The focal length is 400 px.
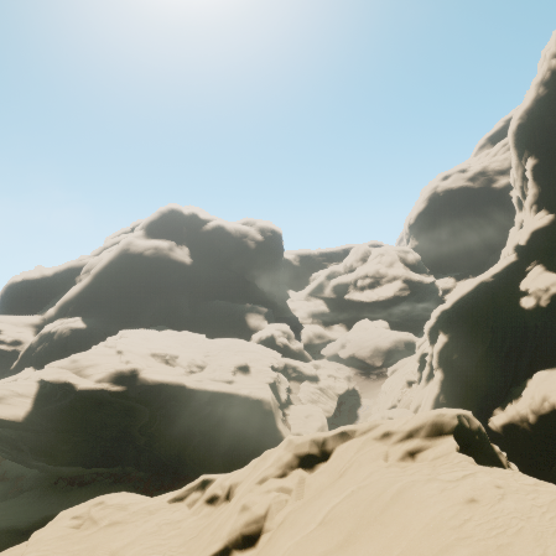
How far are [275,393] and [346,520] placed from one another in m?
37.8

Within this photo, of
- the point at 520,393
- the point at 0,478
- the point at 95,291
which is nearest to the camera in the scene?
the point at 520,393

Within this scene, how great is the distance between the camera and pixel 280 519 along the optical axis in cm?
1081

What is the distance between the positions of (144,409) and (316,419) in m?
18.9

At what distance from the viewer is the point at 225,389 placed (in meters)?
40.5

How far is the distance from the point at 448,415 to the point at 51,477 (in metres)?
48.7

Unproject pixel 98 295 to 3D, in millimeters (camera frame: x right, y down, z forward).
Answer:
(-33510, 3681, 75008)

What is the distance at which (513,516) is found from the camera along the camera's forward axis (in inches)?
283

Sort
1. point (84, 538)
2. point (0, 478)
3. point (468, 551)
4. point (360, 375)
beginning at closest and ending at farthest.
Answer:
point (468, 551) → point (84, 538) → point (0, 478) → point (360, 375)

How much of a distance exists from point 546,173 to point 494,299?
12318 mm

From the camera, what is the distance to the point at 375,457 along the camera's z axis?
11.8 meters

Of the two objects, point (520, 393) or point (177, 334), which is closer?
point (520, 393)

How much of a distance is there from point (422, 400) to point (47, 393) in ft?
125

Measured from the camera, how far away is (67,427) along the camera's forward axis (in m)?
36.9

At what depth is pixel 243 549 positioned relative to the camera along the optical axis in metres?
10.7

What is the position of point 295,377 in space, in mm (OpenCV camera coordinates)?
(2543, 14596, 56290)

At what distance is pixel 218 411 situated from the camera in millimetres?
39409

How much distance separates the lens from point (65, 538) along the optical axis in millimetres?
13233

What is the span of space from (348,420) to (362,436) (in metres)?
42.4

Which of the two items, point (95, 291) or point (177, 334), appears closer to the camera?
point (177, 334)

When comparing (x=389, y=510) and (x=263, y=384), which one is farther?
(x=263, y=384)

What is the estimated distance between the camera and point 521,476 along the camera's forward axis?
10385 millimetres

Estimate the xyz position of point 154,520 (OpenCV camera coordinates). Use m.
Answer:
(-4.44, 8.77, 13.73)
